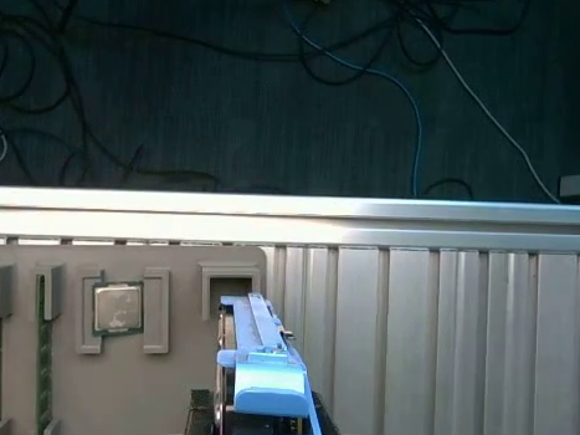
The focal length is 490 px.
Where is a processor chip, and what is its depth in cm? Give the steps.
Pixel: (117, 310)
Edges: (117, 283), (117, 332)
Size in pixels = 332 − 283 = 49 px
Real size ≈ 3.5 cm
Depth = focal length × real size ÷ size in pixels = 490 × 3.5 ÷ 49 = 35.0 cm
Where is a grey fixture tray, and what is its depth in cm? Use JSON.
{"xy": [21, 276], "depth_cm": 35.3}
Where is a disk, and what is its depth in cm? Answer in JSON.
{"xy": [263, 395], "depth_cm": 12.4}
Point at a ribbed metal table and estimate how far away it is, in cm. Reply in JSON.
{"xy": [456, 339], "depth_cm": 37.9}
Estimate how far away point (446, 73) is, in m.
1.24
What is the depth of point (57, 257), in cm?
35.5
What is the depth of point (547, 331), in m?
0.38
